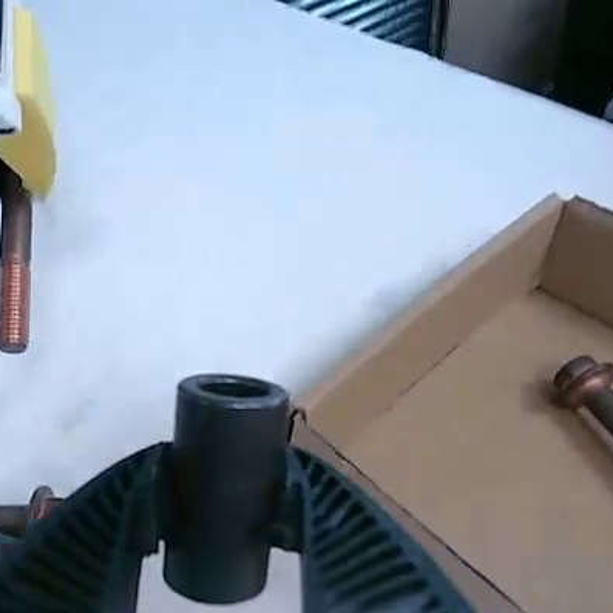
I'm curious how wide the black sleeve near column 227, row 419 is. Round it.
around 0.02 metres
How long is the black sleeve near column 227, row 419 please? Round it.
around 0.04 metres
